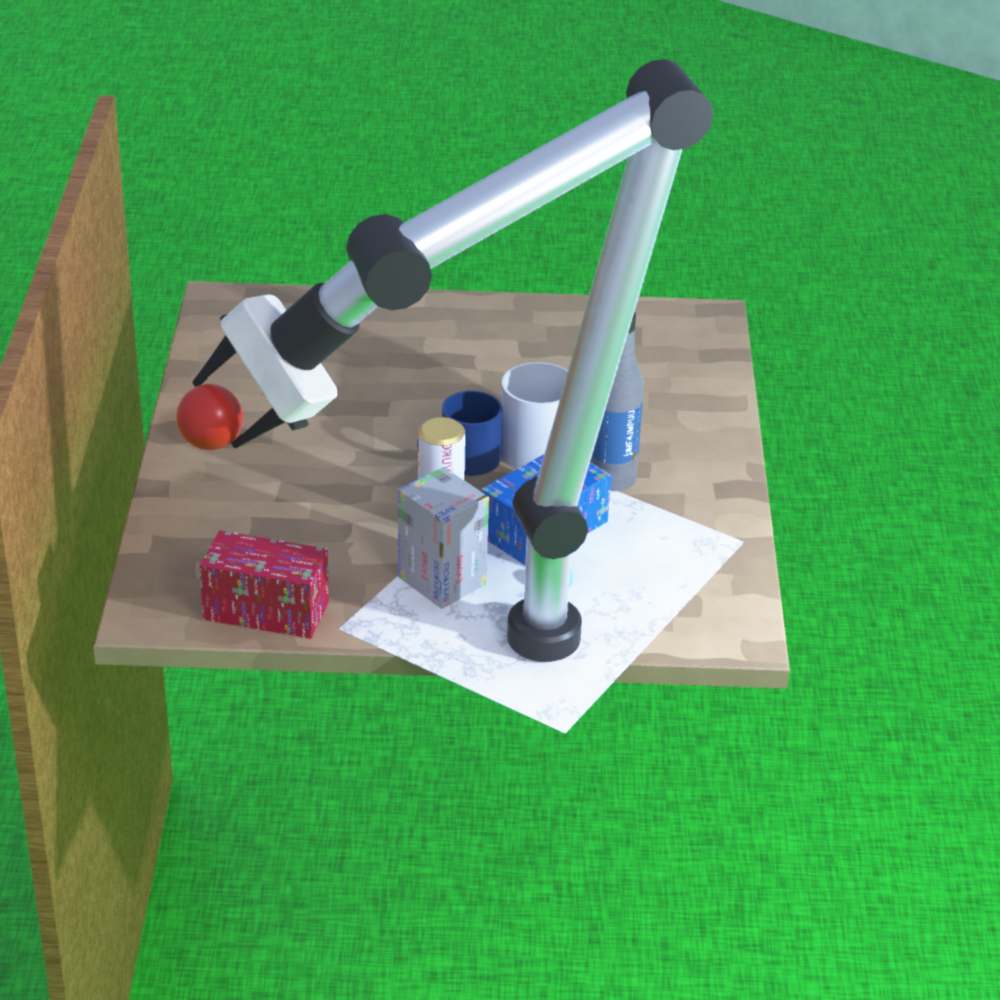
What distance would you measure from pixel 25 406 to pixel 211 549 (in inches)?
9.96

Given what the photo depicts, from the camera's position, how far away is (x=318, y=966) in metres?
3.314

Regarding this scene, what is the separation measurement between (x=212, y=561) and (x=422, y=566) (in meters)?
0.234

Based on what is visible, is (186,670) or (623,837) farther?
(186,670)

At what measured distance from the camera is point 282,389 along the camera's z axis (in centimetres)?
207.1

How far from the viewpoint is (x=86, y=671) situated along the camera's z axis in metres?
2.835

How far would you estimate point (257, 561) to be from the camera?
2.437 m

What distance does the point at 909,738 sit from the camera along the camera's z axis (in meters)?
3.743

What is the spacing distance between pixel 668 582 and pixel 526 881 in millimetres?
1049

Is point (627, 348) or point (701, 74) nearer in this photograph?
point (627, 348)

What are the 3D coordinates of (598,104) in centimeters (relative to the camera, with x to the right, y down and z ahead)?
(24.4, -98.1, 555.5)

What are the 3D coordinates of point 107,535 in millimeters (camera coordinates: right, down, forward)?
(-517, 47, 2951)

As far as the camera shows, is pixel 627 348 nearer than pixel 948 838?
Yes

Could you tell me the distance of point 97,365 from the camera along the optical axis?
111.72 inches

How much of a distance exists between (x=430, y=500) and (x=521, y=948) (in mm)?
1127

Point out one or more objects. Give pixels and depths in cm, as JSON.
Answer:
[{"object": "mug", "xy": [529, 410], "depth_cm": 265.8}]

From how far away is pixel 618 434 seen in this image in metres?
2.635

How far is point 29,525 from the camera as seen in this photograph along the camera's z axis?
8.088 ft
